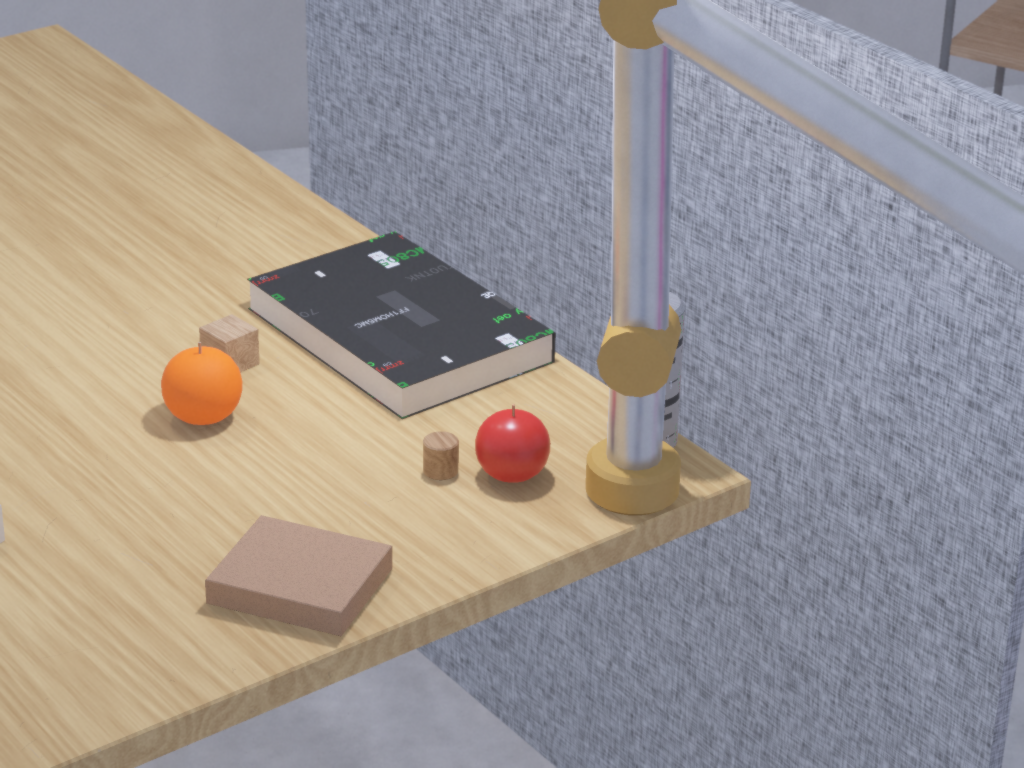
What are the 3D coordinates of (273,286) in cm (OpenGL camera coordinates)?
(-21.5, 8.8, -221.9)

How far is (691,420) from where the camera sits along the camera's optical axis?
264.5cm

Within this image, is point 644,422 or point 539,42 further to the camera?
point 539,42

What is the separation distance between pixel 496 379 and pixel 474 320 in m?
0.065

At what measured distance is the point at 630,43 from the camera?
1.765 m

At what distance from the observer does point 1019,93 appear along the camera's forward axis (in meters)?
4.959

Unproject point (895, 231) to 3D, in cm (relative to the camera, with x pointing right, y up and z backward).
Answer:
(35.7, 14.2, -229.4)

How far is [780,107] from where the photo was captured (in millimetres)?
1710

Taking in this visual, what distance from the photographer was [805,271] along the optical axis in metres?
2.417

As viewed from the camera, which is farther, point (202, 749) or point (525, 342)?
point (202, 749)

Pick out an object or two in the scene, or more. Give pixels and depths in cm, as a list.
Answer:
- box [299,575]: 184.3 cm
- cube [233,340]: 212.5 cm

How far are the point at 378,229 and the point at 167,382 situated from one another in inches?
41.10

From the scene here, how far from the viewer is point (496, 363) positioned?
6.986 feet

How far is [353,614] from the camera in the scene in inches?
72.01

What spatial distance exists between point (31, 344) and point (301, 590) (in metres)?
0.486

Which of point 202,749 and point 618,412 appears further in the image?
point 202,749

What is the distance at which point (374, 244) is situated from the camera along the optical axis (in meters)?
2.295

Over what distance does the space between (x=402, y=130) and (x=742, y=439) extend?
2.084ft
